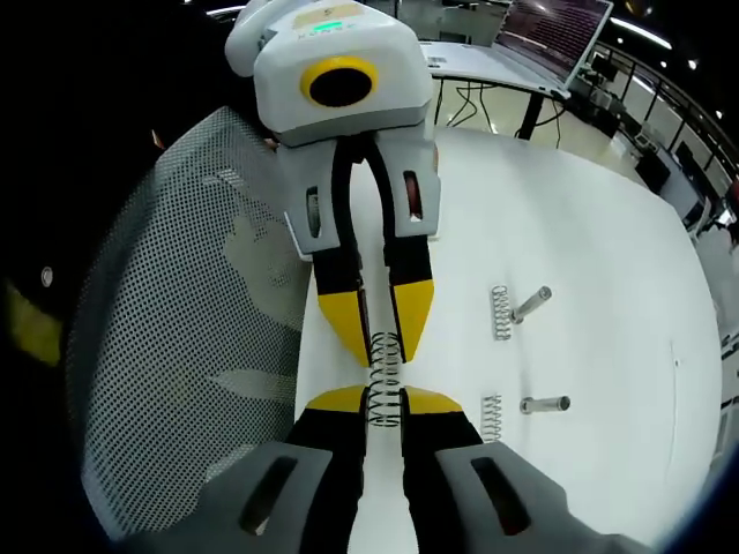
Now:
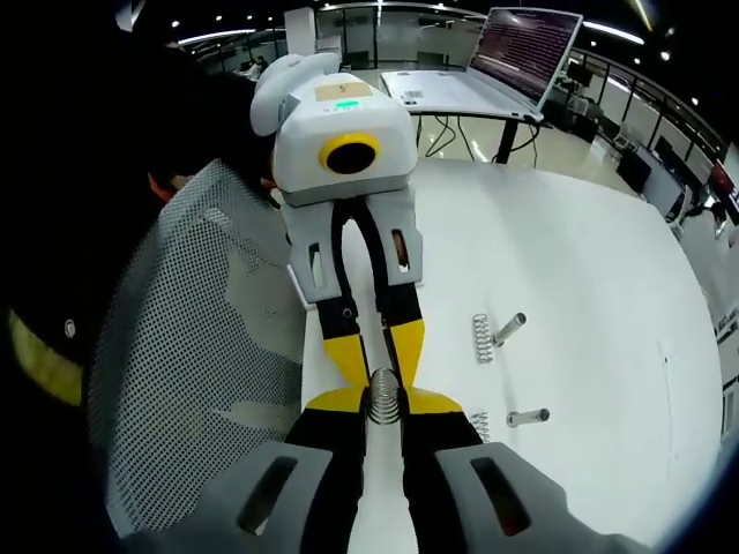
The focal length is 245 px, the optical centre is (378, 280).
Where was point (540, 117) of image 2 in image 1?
[568, 94]
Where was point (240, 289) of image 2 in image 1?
[242, 244]
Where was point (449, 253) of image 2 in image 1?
[469, 220]
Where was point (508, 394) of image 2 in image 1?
[524, 377]
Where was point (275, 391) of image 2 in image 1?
[274, 359]
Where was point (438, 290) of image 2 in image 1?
[455, 257]
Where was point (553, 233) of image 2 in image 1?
[575, 213]
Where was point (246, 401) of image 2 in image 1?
[242, 367]
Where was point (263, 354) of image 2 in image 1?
[263, 317]
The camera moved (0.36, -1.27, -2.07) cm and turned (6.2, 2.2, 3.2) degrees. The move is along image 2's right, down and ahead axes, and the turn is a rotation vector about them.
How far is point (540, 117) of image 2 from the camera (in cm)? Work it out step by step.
Match in image 1: (568, 94)
Lens distortion: too large to triangulate
Depth ≈ 27.6 cm
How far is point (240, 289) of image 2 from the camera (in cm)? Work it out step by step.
Match in image 1: (242, 244)
Lens distortion: too large to triangulate
Depth ≈ 21.2 cm
